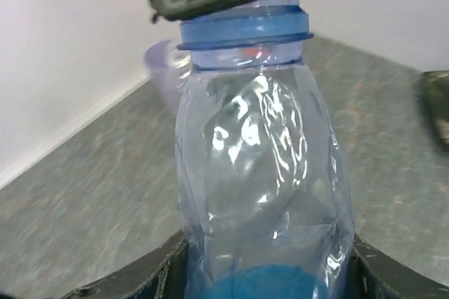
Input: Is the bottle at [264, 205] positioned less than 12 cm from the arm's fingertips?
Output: yes
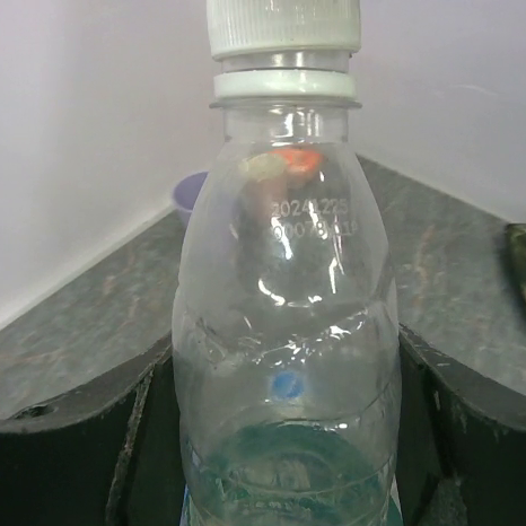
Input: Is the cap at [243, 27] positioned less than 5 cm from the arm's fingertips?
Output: no
